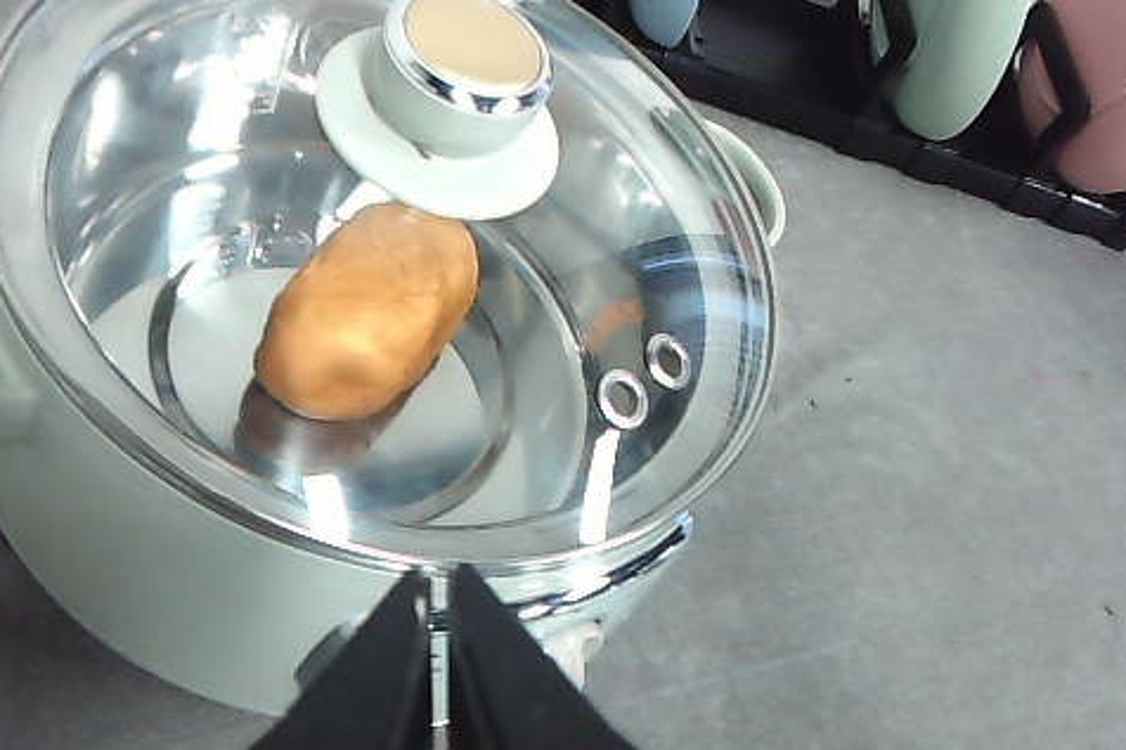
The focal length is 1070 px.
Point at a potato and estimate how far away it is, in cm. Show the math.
Pixel: (367, 315)
Edges: (305, 263), (434, 360)
Size in pixels = √((434 − 305)² + (360 − 263)²) = 161 px
Real size ≈ 5.3 cm
Distance from the camera = focal length × real size / size in pixels = 1070 × 5.3 / 161 = 35.2 cm
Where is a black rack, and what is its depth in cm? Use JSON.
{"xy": [767, 55], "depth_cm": 67.2}
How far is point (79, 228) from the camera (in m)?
0.340
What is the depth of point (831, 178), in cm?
63.9
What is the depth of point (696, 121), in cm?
38.1
